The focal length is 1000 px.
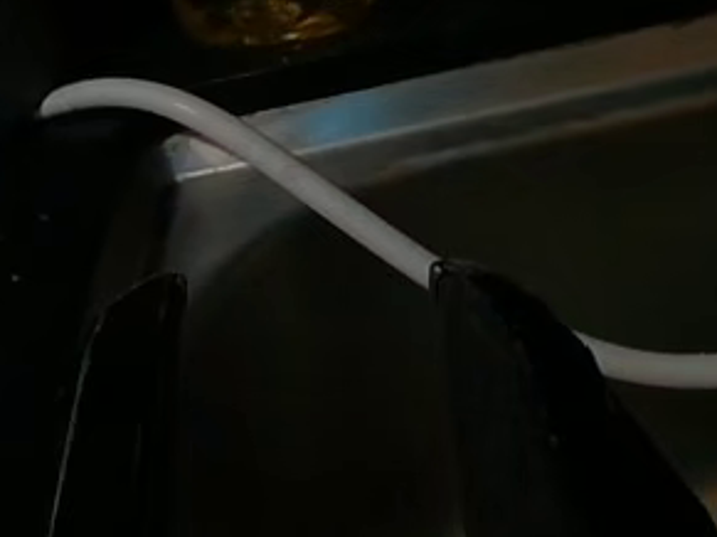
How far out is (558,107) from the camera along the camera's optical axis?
12.95 inches

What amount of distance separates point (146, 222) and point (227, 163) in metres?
0.035

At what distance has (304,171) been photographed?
32.1cm

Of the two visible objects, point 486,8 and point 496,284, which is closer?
point 496,284

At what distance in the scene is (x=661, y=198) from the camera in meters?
0.340

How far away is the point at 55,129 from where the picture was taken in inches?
13.44

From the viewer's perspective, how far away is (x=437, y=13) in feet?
1.129

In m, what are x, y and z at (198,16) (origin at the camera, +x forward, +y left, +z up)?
(0.359, 0.059, 0.094)

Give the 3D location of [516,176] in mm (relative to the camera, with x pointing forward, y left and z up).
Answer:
(334, -51, 31)

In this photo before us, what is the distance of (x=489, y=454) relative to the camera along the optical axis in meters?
0.090

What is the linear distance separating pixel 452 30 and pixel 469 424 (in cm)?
25.9

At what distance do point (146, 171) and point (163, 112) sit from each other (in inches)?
0.83

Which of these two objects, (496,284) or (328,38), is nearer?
(496,284)

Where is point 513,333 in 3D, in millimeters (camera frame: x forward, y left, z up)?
(90, -13, -5)

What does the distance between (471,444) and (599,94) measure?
251mm

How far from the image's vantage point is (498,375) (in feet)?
0.295

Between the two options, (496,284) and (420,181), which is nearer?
(496,284)

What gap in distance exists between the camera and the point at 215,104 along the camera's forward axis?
34.5cm

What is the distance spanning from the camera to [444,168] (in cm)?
33.4

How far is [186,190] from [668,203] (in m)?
0.160
